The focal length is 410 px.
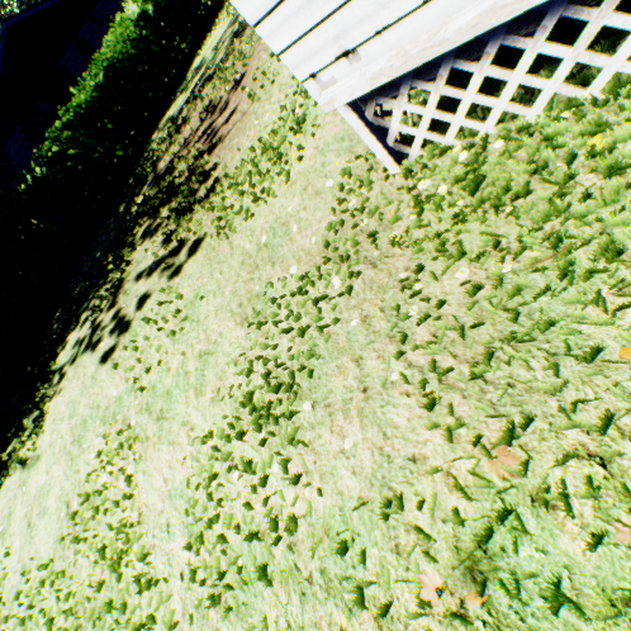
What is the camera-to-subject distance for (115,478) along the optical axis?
14.0 ft

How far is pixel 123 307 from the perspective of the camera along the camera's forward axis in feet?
22.8

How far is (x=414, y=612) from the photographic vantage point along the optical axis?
69.4 inches

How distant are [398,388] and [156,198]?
7753 mm

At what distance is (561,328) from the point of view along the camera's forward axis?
204cm

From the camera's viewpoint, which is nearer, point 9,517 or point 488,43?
point 488,43

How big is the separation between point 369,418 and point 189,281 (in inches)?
157

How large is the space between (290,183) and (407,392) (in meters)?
3.37

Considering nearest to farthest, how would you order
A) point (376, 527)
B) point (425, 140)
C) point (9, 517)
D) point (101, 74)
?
point (376, 527) → point (425, 140) → point (9, 517) → point (101, 74)

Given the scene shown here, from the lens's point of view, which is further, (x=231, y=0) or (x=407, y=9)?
(x=231, y=0)

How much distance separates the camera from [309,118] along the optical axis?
211 inches

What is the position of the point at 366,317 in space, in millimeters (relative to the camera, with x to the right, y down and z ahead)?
(367, 16, 3011)

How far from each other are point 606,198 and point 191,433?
3551mm

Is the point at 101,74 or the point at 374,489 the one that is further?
the point at 101,74

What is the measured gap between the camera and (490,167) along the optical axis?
2860 millimetres

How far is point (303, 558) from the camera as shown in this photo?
239 centimetres

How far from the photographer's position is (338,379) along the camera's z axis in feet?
9.43

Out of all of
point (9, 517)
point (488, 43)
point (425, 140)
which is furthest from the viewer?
point (9, 517)

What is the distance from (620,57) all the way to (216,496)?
388cm

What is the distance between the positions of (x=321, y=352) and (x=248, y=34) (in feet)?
32.1

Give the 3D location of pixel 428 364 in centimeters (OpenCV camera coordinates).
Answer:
(66, 29, 245)

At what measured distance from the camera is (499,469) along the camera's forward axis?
1.87 meters

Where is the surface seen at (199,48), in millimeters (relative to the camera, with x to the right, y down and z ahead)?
(-4071, -9273, 14078)
